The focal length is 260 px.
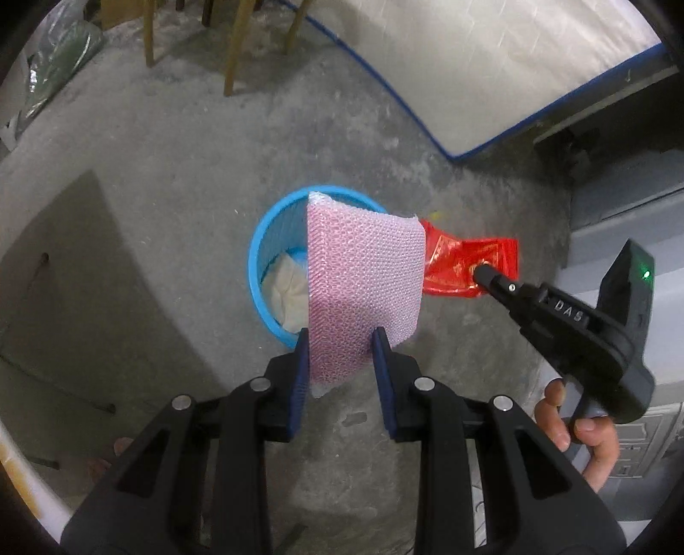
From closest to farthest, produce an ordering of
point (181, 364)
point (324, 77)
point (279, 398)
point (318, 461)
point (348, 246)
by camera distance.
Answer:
point (279, 398) → point (348, 246) → point (181, 364) → point (318, 461) → point (324, 77)

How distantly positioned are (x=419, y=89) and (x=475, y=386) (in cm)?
105.7

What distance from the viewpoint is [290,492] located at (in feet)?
1.46

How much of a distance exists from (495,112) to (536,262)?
0.81 metres

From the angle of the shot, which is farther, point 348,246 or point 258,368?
point 258,368

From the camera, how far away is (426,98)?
772 millimetres

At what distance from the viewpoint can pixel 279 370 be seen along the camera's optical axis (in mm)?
84

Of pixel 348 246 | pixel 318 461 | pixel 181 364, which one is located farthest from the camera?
pixel 318 461

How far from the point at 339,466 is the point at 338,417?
14.1 centimetres

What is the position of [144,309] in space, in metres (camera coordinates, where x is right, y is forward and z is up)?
(-0.396, 0.410, -0.077)

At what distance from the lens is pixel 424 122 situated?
0.84 m

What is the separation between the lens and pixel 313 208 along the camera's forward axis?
99mm

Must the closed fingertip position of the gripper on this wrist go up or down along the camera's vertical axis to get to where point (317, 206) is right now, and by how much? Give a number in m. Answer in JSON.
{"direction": "up", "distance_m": 0.060}

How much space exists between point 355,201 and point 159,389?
518 mm

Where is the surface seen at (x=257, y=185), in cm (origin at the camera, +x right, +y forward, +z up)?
(-19.5, 55.6, 19.5)

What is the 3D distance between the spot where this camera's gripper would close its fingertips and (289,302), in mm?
363

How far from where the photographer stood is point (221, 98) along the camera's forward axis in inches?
21.73

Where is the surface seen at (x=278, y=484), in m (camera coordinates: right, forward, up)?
(-0.148, 0.439, -0.488)

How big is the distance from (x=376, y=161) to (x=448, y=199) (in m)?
0.29

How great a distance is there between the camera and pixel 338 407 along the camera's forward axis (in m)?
0.54

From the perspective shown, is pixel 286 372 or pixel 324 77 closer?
pixel 286 372

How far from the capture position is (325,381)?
11.4 centimetres

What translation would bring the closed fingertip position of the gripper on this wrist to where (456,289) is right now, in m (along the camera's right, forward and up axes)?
(0.091, 0.065, 0.020)

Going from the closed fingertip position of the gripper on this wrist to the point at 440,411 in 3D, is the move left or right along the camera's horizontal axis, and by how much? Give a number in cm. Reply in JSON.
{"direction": "right", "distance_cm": 2.8}

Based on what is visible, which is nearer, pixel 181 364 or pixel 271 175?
pixel 181 364

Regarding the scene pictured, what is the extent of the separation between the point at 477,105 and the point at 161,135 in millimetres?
945

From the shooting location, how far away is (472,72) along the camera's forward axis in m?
0.59
